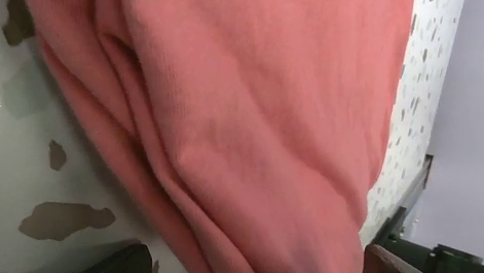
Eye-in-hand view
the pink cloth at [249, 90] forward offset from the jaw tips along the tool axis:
0.038 m
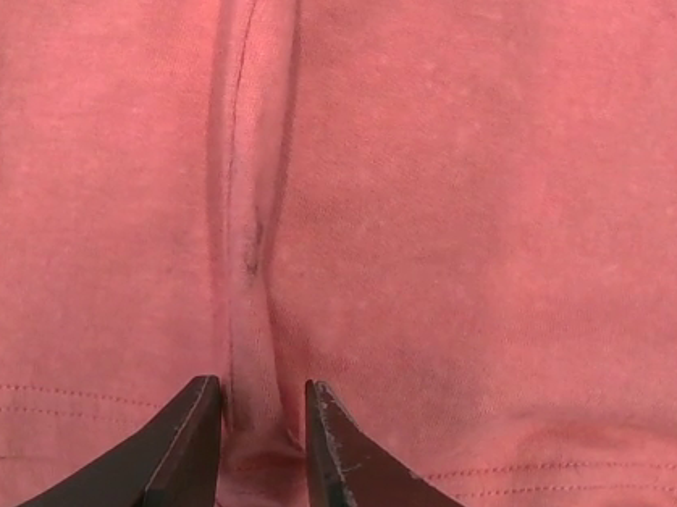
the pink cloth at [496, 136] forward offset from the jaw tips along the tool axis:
0.054 m
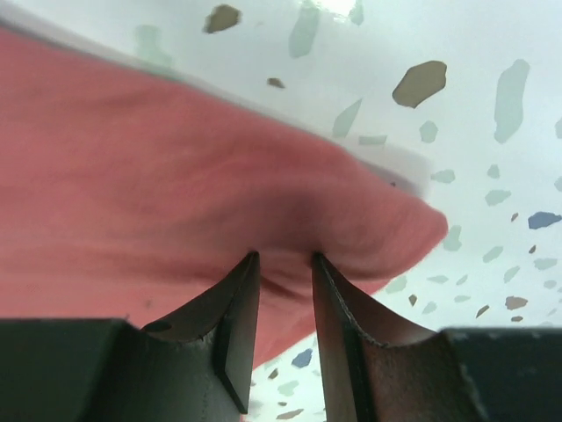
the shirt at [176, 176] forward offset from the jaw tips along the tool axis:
0.006 m
